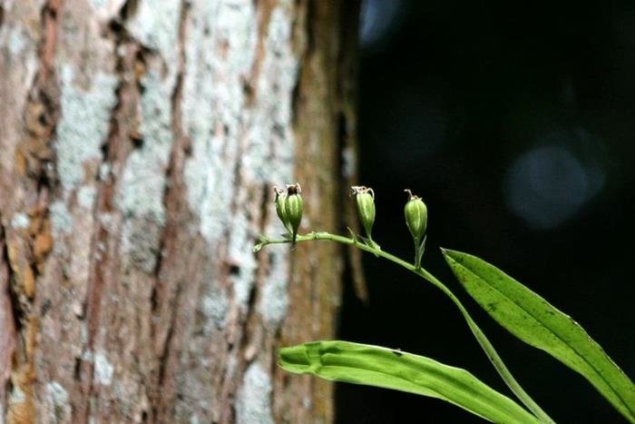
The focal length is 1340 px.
Operator: How wide is the seed capsule at pixel 294,208 from the gripper's point of view?
Robot: 0.5 cm
Operator: Before I go further, how long is the seed capsule at pixel 294,208?
(A) 1.6 cm (B) 2.8 cm
Robot: (A)
Operator: Tell me how far into the scene the seed capsule at pixel 294,208 sits, measured from the camera.
(A) 73.2 cm (B) 36.3 cm
Robot: (B)
